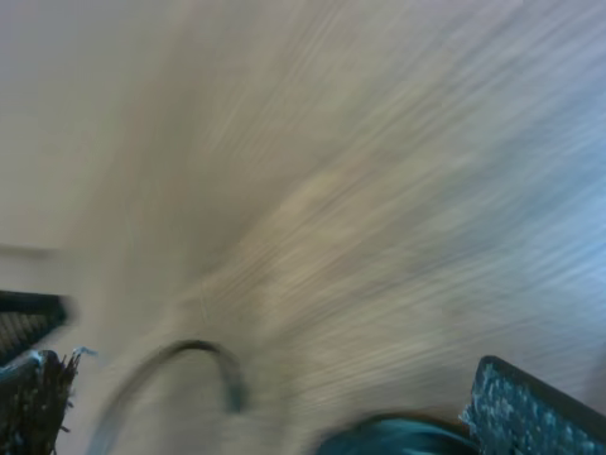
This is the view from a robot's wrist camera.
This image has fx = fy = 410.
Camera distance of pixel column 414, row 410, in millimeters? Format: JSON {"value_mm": 180}
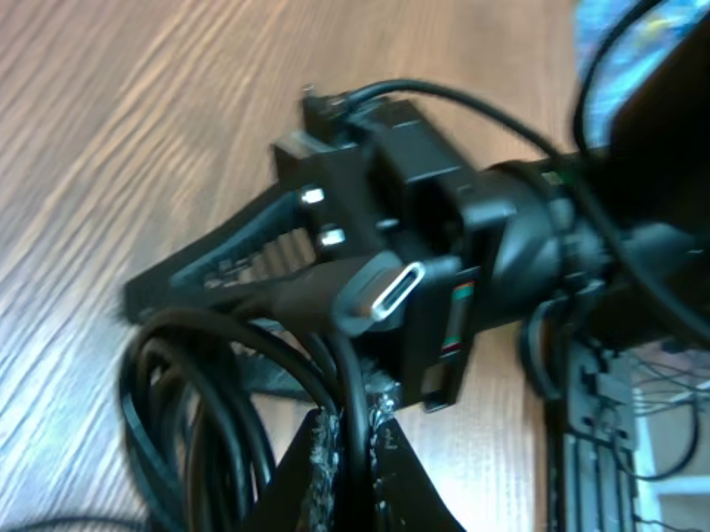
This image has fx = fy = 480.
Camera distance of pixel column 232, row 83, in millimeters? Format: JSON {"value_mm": 366}
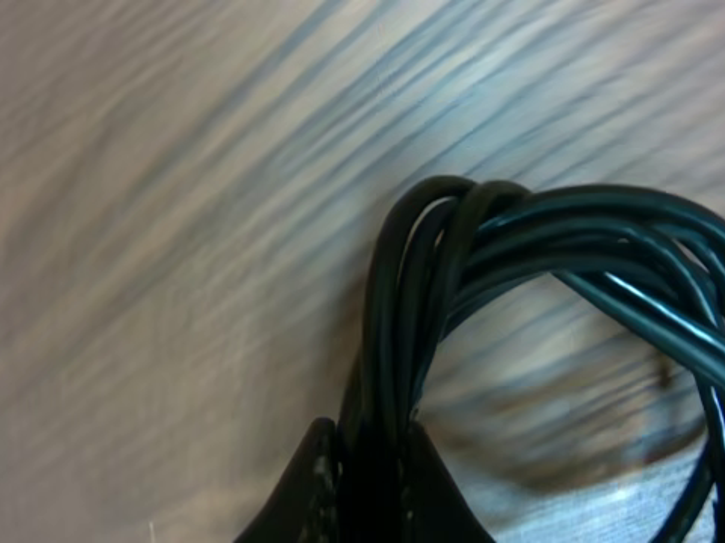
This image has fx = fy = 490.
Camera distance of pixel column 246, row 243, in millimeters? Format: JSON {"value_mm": 149}
